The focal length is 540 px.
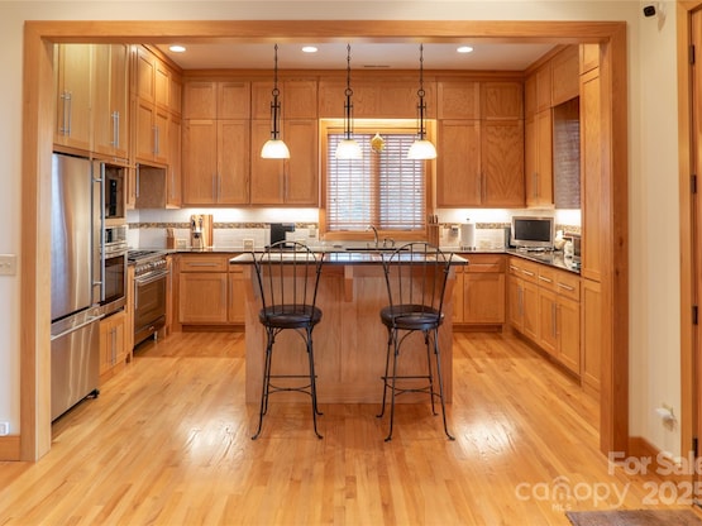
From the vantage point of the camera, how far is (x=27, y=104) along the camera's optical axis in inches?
111

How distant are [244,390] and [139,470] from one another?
138cm

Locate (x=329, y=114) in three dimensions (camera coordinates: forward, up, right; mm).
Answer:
(6347, 1756, -257)

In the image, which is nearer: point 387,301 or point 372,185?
point 387,301

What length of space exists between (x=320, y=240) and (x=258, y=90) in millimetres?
1932

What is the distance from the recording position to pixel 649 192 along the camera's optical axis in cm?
289

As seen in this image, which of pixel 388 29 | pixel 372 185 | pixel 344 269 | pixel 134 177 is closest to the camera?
pixel 388 29

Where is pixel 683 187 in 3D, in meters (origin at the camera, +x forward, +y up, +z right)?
(2.60, 0.36, 1.57)

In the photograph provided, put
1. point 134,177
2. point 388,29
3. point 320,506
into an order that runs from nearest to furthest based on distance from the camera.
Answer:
point 320,506, point 388,29, point 134,177

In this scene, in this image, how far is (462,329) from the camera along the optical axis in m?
6.35

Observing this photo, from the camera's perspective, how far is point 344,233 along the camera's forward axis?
6681 mm

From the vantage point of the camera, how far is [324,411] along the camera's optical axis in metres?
3.70

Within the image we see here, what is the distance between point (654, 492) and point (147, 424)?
289 cm

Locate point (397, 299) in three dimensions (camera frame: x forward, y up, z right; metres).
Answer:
(3.83, -0.26, 0.33)

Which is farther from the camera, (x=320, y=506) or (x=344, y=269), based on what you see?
(x=344, y=269)

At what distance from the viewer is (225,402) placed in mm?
3852

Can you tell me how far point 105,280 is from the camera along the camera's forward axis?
13.3 feet

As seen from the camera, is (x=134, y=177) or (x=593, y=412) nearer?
(x=593, y=412)

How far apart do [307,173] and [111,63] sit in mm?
2611

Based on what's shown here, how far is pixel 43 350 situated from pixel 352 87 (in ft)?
15.0

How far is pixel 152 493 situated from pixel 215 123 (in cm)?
473

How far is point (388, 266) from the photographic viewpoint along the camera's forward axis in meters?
3.64

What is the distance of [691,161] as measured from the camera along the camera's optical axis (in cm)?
255
